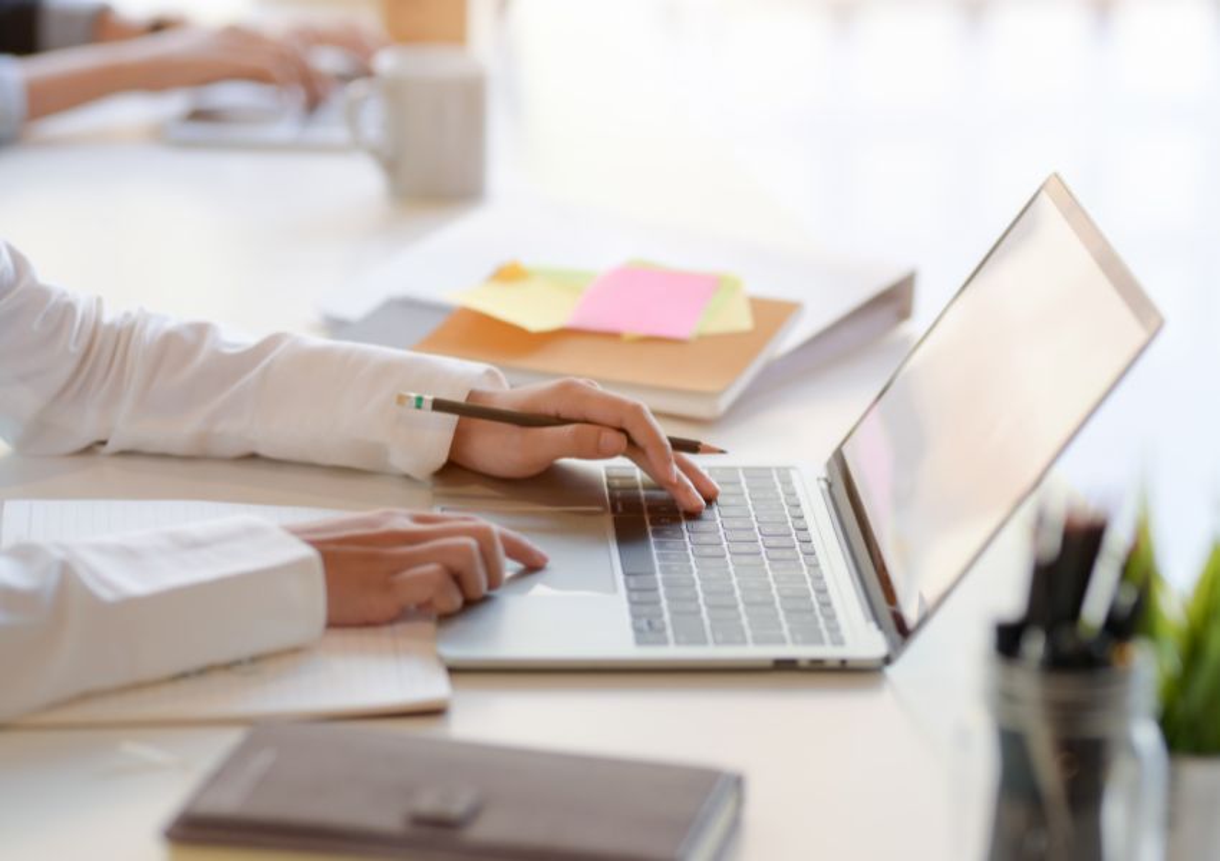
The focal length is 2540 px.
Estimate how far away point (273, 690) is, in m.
1.049
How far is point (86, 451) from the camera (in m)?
1.304
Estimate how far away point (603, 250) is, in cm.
157.8
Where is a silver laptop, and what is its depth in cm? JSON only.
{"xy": [836, 515], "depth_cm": 122.3}
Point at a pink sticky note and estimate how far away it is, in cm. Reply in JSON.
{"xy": [645, 302], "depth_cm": 146.1}
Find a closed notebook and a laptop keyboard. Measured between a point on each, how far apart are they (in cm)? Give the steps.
Closed notebook: pixel (623, 360), depth ~ 139.1 cm
Laptop keyboard: pixel (721, 564), depth ~ 116.4 cm
Offset in the image plane ~ 10.9 cm
Depth offset = 139.1 - 116.4 = 22.7 cm
Total distance = sqrt(offset in the image plane**2 + depth offset**2) = sqrt(10.9**2 + 22.7**2) = 25.2 cm
